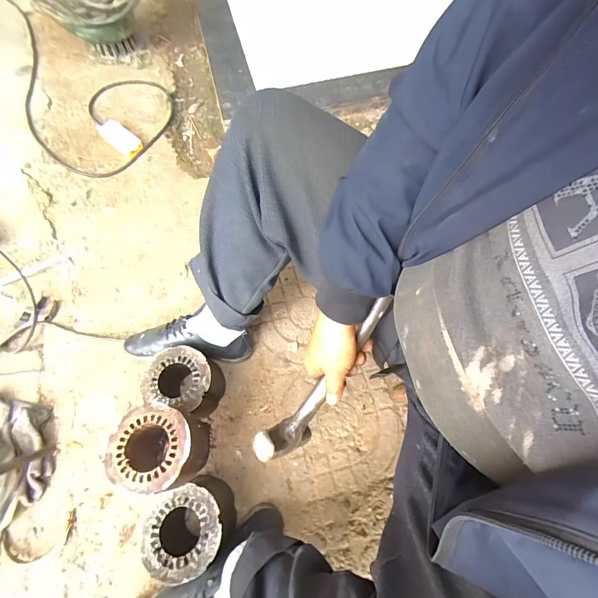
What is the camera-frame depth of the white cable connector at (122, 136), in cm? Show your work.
Edges: (96, 123), (136, 154)
True span across the view ~ 14.9 cm
Apparent span = sqrt((136 - 96)**2 + (154 - 123)**2) = 51 px
Focal length ~ 320 px
Depth = focal length * true span / apparent span = 320 * 14.9 / 51 = 93.5 cm
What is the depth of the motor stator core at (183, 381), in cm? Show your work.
Edges: (148, 369), (225, 391)
True span across the view ~ 16.5 cm
Apparent span = sqrt((225 - 148)**2 + (391 - 369)**2) = 80 px
Depth = focal length * true span / apparent span = 320 * 16.5 / 80 = 66.0 cm
